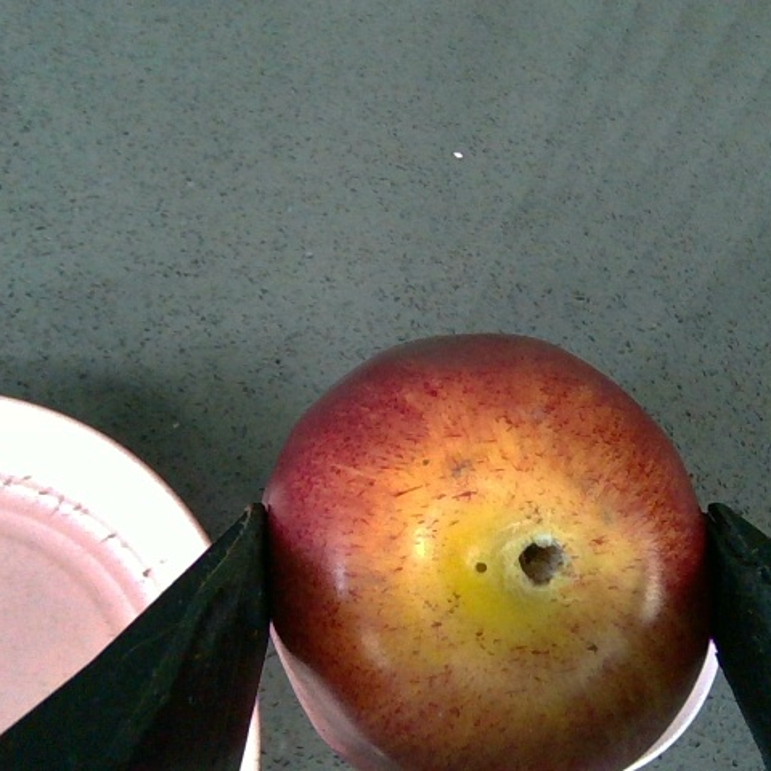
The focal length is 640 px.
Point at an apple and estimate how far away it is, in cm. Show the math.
Position in the image: (487, 548)
Opposite edges: (270, 567), (703, 544)
Size in the image = √((703 - 270)² + (567 - 544)²) = 434 px
True size ≈ 6.1 cm
Distance = focal length · true size / size in the image = 640 · 6.1 / 434 = 9.0 cm
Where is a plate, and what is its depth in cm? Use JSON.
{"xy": [5, 562], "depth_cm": 20.3}
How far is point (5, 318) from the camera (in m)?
0.248
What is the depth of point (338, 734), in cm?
9.2
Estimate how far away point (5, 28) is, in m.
0.334
